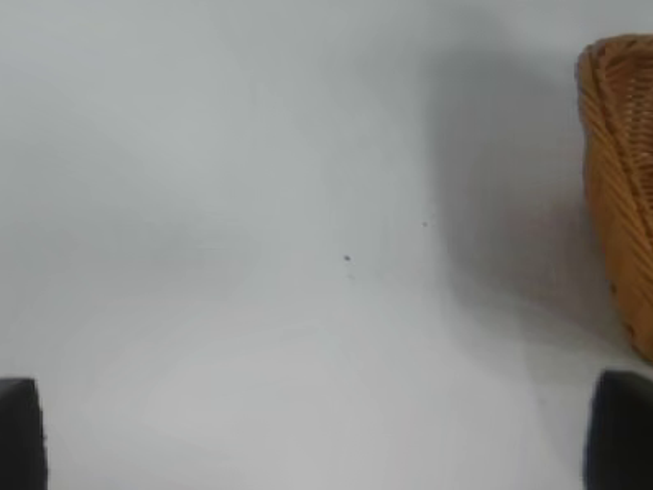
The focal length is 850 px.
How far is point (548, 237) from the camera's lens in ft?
1.60

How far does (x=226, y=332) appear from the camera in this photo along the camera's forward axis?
42.6 centimetres

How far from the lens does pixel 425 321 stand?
0.44m

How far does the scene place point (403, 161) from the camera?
518 millimetres

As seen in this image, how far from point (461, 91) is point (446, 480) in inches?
10.90

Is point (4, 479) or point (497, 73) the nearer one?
point (4, 479)

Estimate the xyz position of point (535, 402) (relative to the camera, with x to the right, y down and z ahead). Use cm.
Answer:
(10.2, 7.7, 41.7)

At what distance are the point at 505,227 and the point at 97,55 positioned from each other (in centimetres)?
28.2

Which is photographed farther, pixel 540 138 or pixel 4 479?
pixel 540 138

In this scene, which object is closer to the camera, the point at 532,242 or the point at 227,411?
the point at 227,411

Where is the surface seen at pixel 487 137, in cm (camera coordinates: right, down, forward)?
(10.2, -6.8, 53.8)

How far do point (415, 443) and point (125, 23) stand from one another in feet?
1.14

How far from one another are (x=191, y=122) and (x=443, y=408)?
235 millimetres

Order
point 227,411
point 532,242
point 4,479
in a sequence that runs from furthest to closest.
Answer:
point 532,242, point 227,411, point 4,479

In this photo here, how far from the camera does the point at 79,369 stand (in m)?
0.41

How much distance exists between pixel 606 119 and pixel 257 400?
22.5cm

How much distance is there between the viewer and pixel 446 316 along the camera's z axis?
1.463 feet

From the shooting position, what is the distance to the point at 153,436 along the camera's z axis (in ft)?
1.27

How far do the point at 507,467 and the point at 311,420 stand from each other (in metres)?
0.09

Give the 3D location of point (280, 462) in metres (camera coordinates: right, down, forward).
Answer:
(-0.021, 0.099, 0.384)

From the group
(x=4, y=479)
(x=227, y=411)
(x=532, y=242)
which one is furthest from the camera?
(x=532, y=242)

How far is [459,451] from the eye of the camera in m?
0.40

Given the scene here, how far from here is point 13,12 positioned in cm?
57.1
